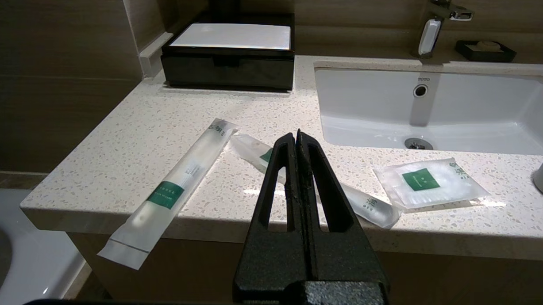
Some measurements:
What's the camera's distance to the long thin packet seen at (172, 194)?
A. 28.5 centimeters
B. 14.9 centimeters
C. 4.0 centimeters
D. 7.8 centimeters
A
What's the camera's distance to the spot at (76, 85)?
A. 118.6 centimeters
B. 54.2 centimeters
B
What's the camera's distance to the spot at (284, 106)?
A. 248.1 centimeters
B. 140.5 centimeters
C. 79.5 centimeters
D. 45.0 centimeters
D
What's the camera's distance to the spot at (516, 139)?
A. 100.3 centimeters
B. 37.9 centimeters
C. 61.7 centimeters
C
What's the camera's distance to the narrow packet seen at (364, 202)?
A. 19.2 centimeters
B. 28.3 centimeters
B
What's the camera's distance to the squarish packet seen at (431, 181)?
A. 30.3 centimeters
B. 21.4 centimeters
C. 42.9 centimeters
A
